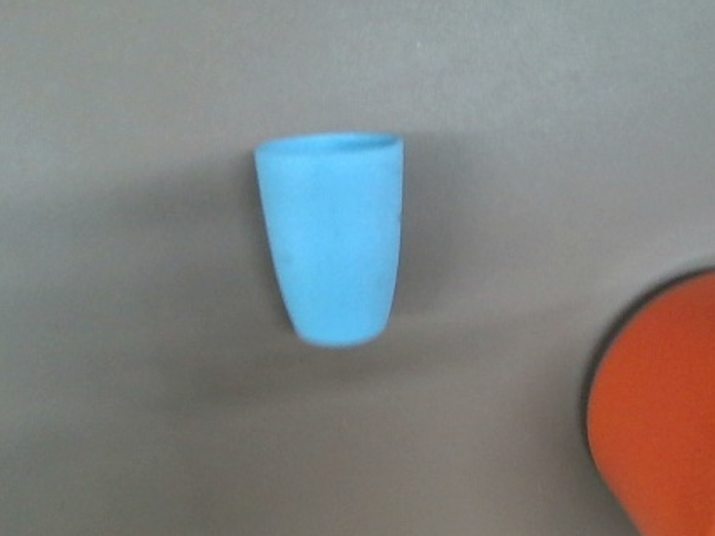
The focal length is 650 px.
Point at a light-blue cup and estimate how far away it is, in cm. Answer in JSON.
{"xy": [329, 186], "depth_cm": 31.5}
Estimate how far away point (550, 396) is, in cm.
42.7
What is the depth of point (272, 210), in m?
0.339
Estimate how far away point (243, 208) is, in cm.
38.6
